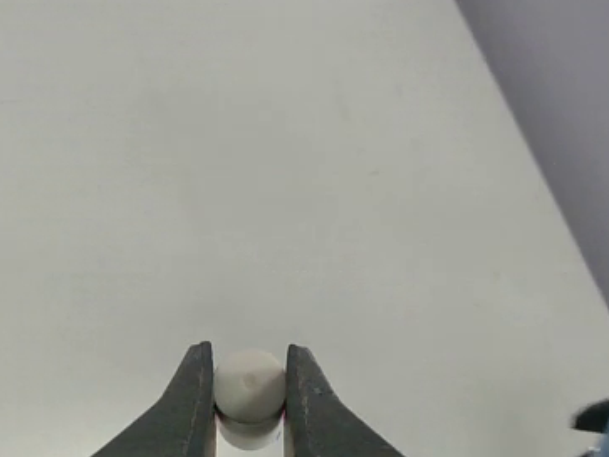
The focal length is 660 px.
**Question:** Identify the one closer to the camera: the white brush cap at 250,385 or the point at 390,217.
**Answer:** the white brush cap at 250,385

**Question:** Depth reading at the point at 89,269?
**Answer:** 48.7 cm

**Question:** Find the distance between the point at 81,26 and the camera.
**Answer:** 58.3 cm

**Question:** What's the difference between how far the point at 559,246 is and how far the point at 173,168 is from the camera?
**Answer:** 25.1 cm

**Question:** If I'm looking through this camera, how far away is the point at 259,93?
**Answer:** 66.3 cm

